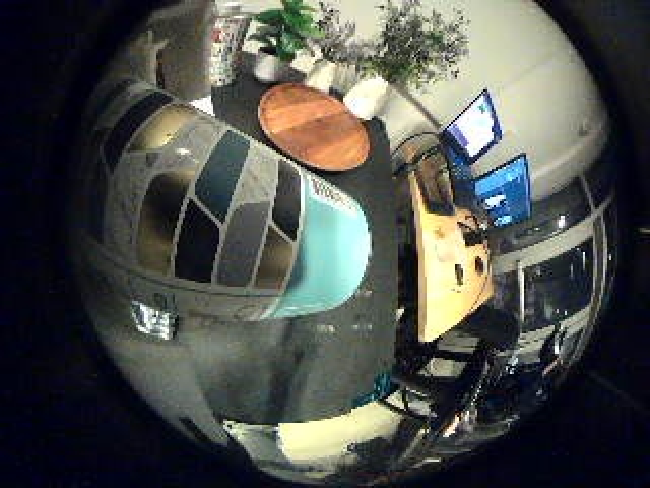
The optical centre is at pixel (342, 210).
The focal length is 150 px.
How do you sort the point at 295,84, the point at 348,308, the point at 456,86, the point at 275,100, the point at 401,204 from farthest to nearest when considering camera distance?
the point at 401,204, the point at 456,86, the point at 295,84, the point at 275,100, the point at 348,308

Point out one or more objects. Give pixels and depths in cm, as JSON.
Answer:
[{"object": "round wooden table", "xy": [315, 123], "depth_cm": 30.3}, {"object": "wooden desk", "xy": [447, 255], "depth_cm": 44.0}]

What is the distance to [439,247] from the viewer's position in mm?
470

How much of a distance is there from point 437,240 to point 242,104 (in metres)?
0.71

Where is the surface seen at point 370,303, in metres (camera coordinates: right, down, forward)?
(0.049, 0.186, 0.257)

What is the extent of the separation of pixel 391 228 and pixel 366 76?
1.218ft

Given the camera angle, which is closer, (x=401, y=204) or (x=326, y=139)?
(x=326, y=139)

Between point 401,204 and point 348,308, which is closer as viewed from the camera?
point 348,308

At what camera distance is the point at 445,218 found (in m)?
0.61

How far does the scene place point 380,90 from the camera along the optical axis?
332mm

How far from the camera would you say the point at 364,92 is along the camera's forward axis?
348 mm

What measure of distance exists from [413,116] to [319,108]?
0.47m

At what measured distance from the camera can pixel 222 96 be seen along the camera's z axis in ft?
0.78

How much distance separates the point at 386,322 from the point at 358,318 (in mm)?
75

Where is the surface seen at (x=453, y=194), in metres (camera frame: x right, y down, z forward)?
(0.325, -0.034, 0.395)

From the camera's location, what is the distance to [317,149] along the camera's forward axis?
27.9cm

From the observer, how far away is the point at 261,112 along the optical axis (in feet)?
0.76

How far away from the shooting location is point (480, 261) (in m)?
0.70
